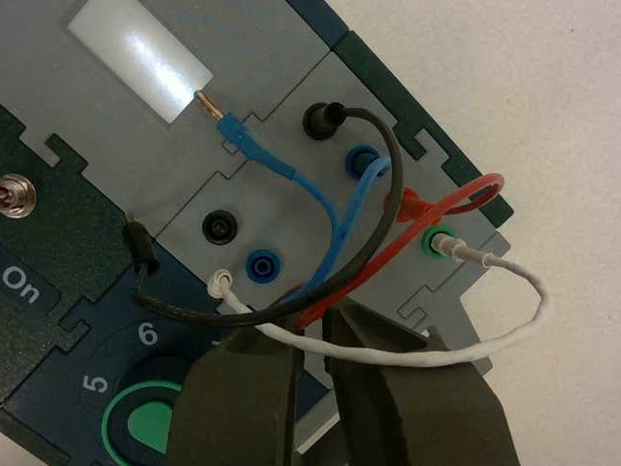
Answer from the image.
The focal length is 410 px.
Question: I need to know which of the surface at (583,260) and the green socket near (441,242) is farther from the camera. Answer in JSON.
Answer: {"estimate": "surface at (583,260)"}

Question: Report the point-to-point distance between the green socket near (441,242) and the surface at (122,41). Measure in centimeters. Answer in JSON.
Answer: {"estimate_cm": 13.9}

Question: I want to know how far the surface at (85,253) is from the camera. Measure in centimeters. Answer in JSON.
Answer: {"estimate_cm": 15.6}

